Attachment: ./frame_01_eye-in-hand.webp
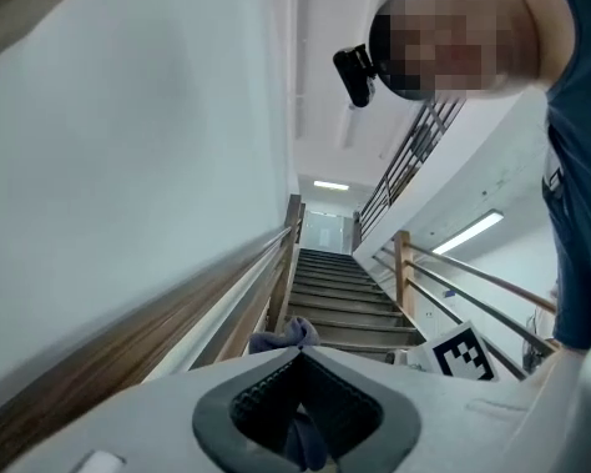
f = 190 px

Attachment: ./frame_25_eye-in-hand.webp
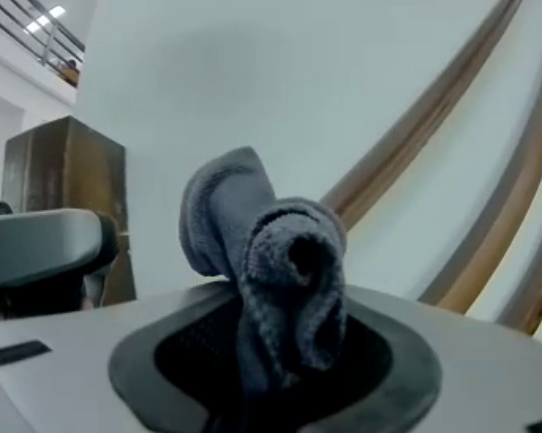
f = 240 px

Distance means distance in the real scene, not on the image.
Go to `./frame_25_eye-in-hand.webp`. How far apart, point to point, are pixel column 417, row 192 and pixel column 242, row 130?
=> 0.30m
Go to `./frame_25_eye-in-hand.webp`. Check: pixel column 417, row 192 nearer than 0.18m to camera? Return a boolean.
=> false
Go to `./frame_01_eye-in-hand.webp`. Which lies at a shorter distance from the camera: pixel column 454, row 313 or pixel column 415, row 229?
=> pixel column 454, row 313
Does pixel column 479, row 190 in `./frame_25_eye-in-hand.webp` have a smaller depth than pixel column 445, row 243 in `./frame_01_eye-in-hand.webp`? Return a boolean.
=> true
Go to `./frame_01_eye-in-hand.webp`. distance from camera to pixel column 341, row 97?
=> 4.42m
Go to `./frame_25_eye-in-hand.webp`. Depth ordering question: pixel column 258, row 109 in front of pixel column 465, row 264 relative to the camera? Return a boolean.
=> false
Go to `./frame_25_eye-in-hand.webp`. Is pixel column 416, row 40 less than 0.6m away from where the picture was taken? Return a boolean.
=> true
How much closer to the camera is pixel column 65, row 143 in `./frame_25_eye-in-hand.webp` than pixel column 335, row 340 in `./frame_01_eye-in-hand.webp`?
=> 1.06m
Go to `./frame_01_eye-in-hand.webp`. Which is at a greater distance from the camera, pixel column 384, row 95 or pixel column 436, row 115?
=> pixel column 384, row 95
